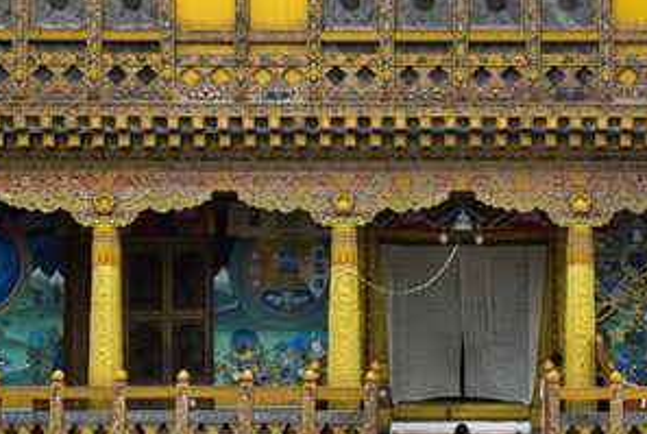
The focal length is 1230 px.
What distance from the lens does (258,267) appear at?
708 inches

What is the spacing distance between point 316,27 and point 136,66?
2.32 m

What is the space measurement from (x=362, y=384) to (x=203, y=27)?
4.98m

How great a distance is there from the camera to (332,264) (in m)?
15.9

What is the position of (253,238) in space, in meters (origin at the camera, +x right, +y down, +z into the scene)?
(-0.99, 0.31, 17.99)

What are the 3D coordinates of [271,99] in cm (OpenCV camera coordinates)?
(-65, -148, 1554)

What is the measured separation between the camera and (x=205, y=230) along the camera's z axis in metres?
18.1

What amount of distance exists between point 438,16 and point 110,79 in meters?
4.22

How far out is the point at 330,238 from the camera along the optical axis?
58.2 ft

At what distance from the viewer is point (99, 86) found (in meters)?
15.7

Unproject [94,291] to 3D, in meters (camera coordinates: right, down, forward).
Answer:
(-2.87, 0.93, 15.96)

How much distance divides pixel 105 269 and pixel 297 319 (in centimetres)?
316

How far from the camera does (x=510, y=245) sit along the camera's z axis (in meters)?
17.6

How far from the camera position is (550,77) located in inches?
601

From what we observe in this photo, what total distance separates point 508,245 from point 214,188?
451 centimetres

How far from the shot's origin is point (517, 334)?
17604 mm

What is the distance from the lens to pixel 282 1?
1565 cm

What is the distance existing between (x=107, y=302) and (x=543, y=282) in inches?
239
